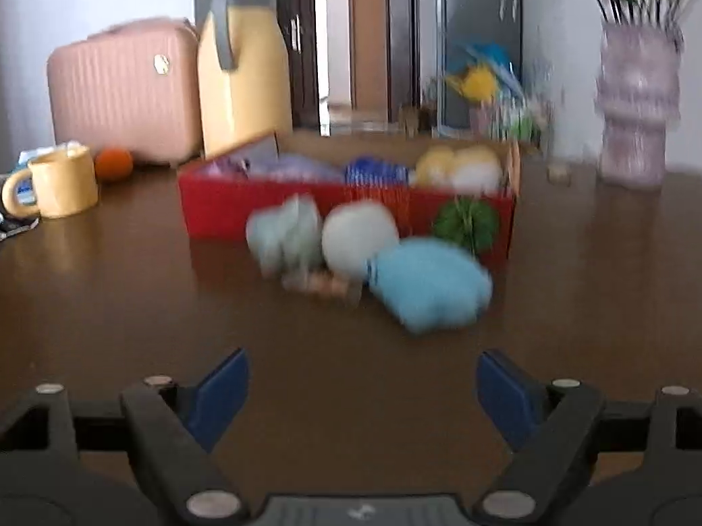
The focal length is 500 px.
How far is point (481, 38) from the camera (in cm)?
302.3
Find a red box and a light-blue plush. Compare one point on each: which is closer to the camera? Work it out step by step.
Red box: pixel (218, 204), depth: about 48.0 cm
Light-blue plush: pixel (428, 280), depth: about 34.9 cm
Comparison: 34.9 < 48.0
Closer to the camera: light-blue plush
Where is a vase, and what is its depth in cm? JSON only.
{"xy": [641, 58], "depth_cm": 59.1}
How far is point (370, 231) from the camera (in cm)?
39.2
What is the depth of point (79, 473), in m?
0.061
